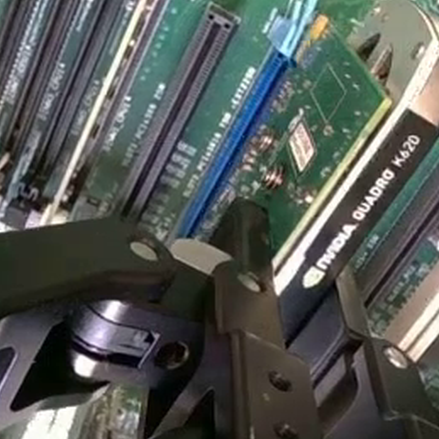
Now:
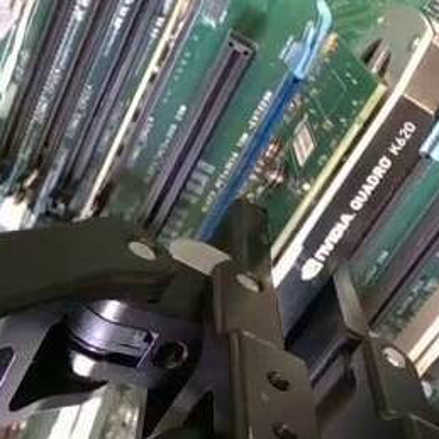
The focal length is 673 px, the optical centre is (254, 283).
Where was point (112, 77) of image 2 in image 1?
[86, 54]
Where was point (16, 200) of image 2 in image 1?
out of view
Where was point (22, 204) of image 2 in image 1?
out of view
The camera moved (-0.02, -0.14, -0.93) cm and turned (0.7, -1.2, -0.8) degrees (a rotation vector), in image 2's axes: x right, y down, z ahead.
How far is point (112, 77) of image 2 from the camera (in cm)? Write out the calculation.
Match in image 1: (86, 54)
Lens distortion: small
With the camera's turn undone = (86, 54) rotated by (-0.7, 1.2, 0.8) degrees = (105, 62)
Disparity in y = 62 - 77 = -15 px
Pixels from centre = 62 - 283 = -221 px
Depth = (focal length * move down - pixels from centre * move ahead) / disparity = (673 * (-0.14) - (-221) * (-0.93)) / (-15) = (-94.22 - 205.53) / (-15) = -299.75 / (-15) = 20.0 cm
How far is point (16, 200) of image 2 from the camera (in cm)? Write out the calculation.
Match in image 1: out of view, so can't triangulate
Estimated depth: about 20.0 cm
